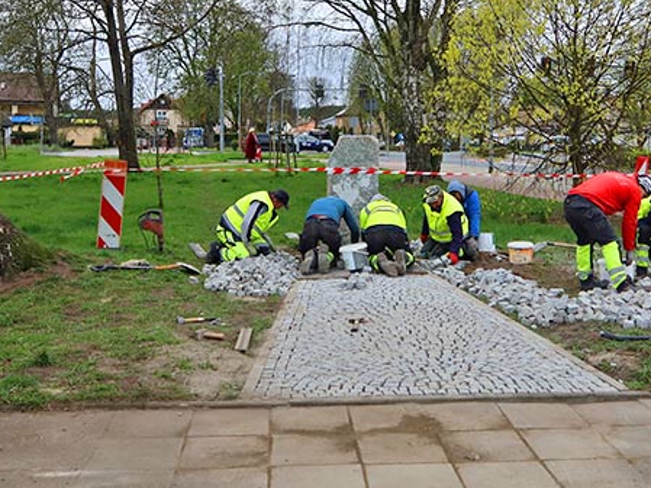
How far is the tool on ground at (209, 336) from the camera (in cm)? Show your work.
Opposite edges: (196, 333), (225, 337)
True span ≈ 24.7 cm
Span in the image = √((225 - 196)² + (337 - 333)²) = 29 px
Focal length ≈ 820 px
Distance from the camera = focal length · true span / span in the image = 820 · 24.7 / 29 = 698.4 cm
